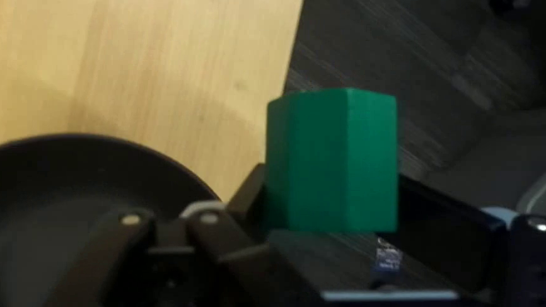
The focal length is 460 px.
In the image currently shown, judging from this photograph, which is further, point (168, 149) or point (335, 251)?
point (335, 251)

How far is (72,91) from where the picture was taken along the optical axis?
269 millimetres

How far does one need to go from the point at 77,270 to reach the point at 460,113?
1403 millimetres

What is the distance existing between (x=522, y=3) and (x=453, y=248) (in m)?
1.45

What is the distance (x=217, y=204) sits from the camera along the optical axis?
127mm

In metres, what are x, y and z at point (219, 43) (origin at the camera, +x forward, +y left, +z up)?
(0.299, 0.035, 0.071)

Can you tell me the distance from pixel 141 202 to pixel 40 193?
0.06 metres

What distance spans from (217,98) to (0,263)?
161 millimetres

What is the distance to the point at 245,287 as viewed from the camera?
0.293ft

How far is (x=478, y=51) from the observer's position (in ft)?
4.55

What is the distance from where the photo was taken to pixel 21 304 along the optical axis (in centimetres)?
26.4

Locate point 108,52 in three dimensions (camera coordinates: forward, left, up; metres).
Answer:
(0.277, 0.099, 0.061)

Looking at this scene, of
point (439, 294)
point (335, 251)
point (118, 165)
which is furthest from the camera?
point (335, 251)

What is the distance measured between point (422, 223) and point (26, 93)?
228 millimetres

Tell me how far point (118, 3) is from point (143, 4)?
0.048 feet

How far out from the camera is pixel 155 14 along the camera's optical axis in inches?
11.27

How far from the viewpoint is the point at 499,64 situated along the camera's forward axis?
1409 millimetres

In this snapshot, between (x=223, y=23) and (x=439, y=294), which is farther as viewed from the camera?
(x=223, y=23)

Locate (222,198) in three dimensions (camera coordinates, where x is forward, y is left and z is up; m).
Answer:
(0.301, 0.033, -0.029)

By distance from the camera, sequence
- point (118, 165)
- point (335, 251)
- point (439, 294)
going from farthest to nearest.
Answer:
point (335, 251), point (118, 165), point (439, 294)

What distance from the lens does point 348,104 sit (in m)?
0.13

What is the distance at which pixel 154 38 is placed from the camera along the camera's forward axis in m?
0.29

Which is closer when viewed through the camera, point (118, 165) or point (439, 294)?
point (439, 294)
